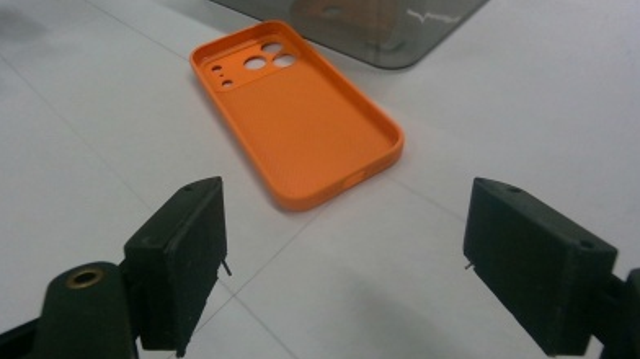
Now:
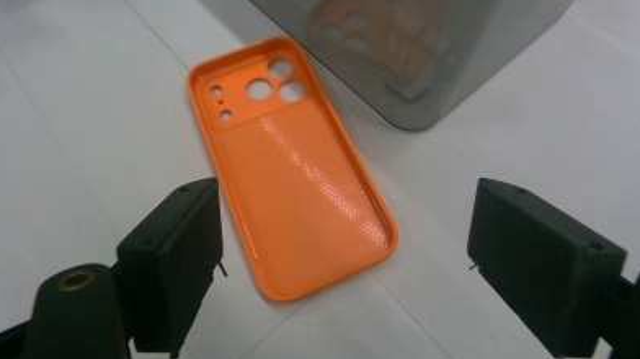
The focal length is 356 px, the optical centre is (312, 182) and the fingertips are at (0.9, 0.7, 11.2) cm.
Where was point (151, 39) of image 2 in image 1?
[154, 47]
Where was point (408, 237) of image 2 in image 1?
[414, 143]
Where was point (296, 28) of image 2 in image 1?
[282, 18]
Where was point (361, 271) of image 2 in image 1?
[375, 174]
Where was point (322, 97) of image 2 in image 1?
[312, 54]
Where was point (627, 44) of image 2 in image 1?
out of view
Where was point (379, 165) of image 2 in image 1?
[374, 97]
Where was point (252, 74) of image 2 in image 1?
[247, 54]
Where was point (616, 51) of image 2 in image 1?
[557, 1]
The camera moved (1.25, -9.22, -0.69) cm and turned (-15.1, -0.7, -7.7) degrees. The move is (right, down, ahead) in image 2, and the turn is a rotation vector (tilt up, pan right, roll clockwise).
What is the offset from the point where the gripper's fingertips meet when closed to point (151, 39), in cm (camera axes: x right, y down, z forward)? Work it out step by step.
Same point in image 1: (154, 47)
Lens distortion: small
Corrected for the turn = (154, 47) rotated by (15.1, 0.7, 7.7) degrees = (163, -99)
Parallax in y = -99 - 39 = -138 px
Pixels from centre = -99 - 182 = -281 px
Depth = (focal length * move down - pixels from centre * move ahead) / parallax = (356 * (-9.22) - (-281) * (-0.69)) / (-138) = (-3282.32 - 193.89) / (-138) = -3476.21 / (-138) = 25.2 cm
Right of the camera: about -11.5 cm
Down from the camera: about -10.1 cm
Offset = (right, down, depth) - fingertips = (-11.5, -10.1, 25.2) - (0.9, 0.7, 11.2) = (-12.4, -10.8, 14.0) cm
Between the fingers? no
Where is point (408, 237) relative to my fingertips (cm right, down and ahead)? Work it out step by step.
Same point in image 1: (414, 143)
Lens distortion: small
Corrected for the turn = (414, 143) rotated by (15.1, 0.7, 7.7) degrees = (436, 59)
Parallax in y = 59 - 237 = -178 px
Pixels from centre = 59 - 182 = -123 px
Depth = (focal length * move down - pixels from centre * move ahead) / parallax = (356 * (-9.22) - (-123) * (-0.69)) / (-178) = (-3282.32 - 84.87) / (-178) = -3367.19 / (-178) = 18.9 cm
Right of the camera = (x - centre x) * depth / focal length = (408 - 312) * 18.9 / 356 = 5.1 cm
Down from the camera = (y - centre y) * depth / focal length = (237 - 182) * 18.9 / 356 = 2.9 cm
Offset = (right, down, depth) - fingertips = (5.1, 2.9, 18.9) - (0.9, 0.7, 11.2) = (4.2, 2.2, 7.7) cm
Between the fingers? no
